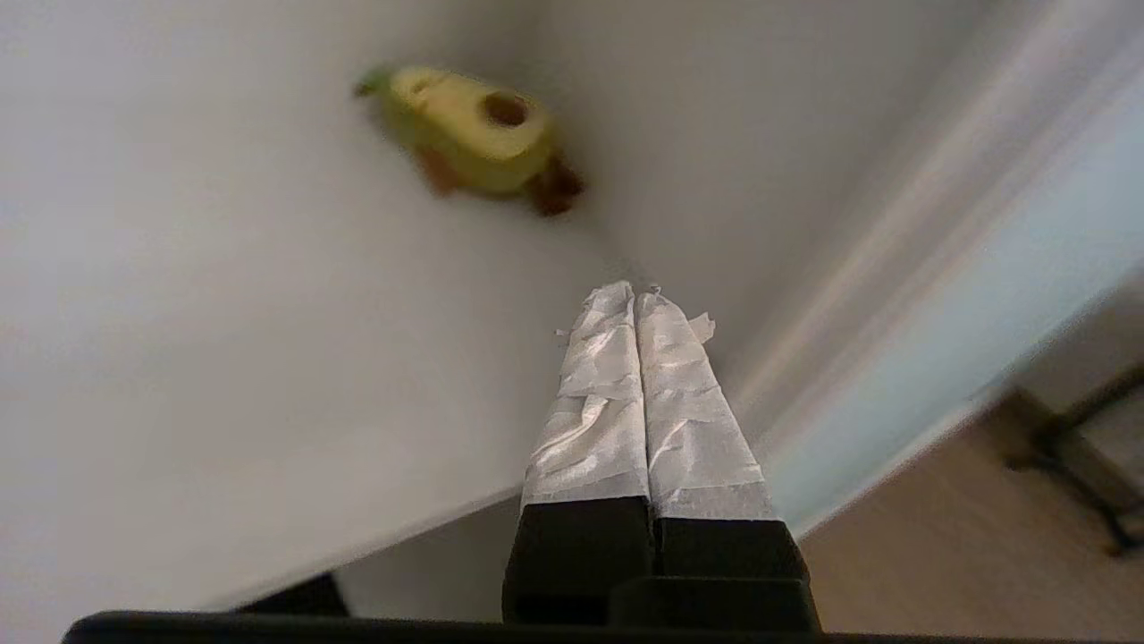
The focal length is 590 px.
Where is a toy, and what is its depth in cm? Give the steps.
Location: (490, 137)
Edges: (456, 188), (482, 83)
Size in pixels = sqrt((482 - 456)**2 + (188 - 83)**2) = 108 px
Real size ~ 13.9 cm
Distance = focal length * real size / size in pixels = 590 * 13.9 / 108 = 75.9 cm
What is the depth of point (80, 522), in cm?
32.6
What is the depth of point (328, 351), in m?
0.483
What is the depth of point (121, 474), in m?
0.353
